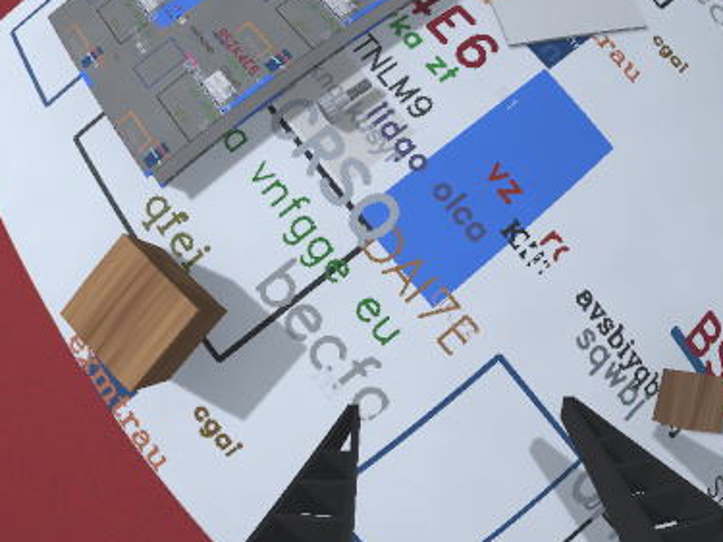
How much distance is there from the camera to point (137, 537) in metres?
0.829

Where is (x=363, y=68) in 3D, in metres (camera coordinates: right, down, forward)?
(0.001, -0.104, 0.252)

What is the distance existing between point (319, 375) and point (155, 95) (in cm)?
15.6

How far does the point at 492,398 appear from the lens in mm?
238

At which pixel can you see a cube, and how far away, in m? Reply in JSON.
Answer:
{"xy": [693, 402], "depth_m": 0.209}

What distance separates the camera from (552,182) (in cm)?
24.7

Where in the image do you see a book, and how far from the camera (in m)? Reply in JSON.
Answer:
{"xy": [238, 6], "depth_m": 0.233}

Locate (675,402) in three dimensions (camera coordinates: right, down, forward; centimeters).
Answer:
(15.5, 6.9, 21.9)

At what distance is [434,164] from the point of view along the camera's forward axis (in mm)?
247

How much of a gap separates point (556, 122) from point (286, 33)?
0.146 metres

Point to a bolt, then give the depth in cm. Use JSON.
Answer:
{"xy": [342, 101], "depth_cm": 24.0}

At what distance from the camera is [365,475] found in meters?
0.234

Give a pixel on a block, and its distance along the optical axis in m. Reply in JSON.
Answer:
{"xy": [141, 313], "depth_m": 0.194}

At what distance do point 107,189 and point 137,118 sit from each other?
0.144 ft

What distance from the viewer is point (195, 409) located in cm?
23.6

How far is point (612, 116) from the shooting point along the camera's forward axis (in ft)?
0.822

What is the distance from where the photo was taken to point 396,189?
24.6cm
